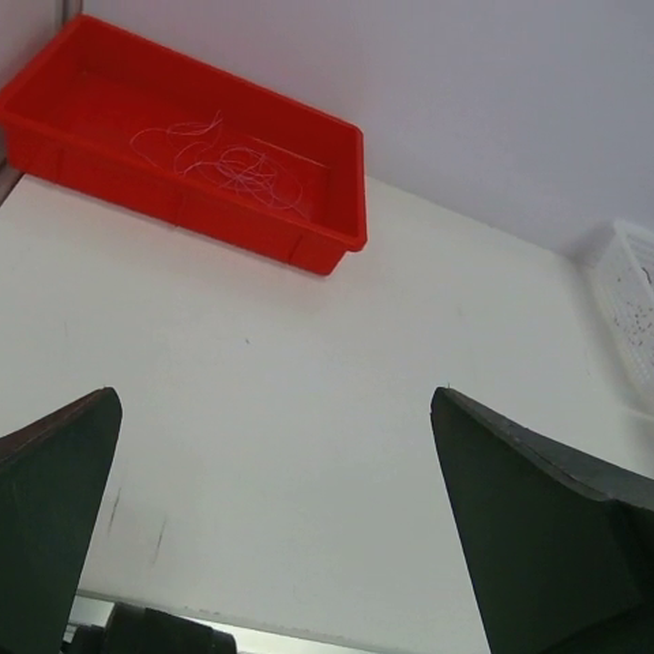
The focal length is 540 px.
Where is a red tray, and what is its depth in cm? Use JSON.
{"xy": [111, 115], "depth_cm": 72.8}
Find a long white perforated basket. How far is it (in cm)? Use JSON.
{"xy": [647, 323], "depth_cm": 81.3}
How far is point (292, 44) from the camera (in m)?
0.757
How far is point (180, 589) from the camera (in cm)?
40.6
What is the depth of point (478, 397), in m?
0.655
